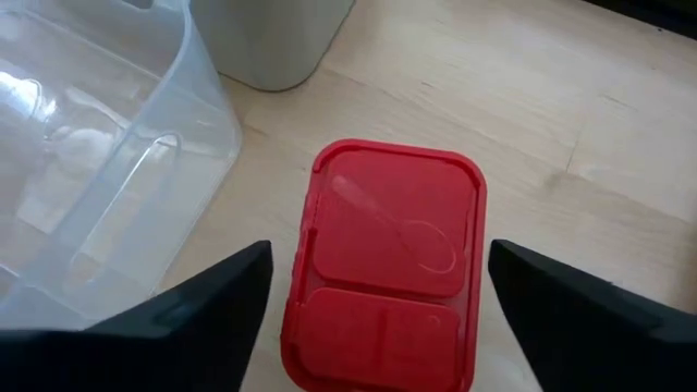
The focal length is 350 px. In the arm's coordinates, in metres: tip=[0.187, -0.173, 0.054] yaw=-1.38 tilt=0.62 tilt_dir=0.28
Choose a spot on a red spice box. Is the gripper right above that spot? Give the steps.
Red spice box: pixel (387, 267)
Where the gripper would land: (380, 257)
Error right in the picture ≈ 0.001 m
Error up in the picture ≈ -0.003 m
Picture right, in the arm's axes = (cos(yaw), sin(yaw)) = (cos(-1.38), sin(-1.38)) = (0.190, -0.982)
Picture up, in the arm's axes = (-sin(yaw), cos(yaw)) = (0.982, 0.190)
Move = error right × picture right + error up × picture up = 0.001 × (0.190, -0.982) + (-0.003) × (0.982, 0.190) = (-0.003, -0.002) m
New position = tip + move = (0.187, -0.173) + (-0.003, -0.002) = (0.184, -0.175) m
Length of the move = √((-0.003)² + (-0.002)²) = 0.004 m
Lined up (within 0.02 m)? 0.004 < 0.02, so yes
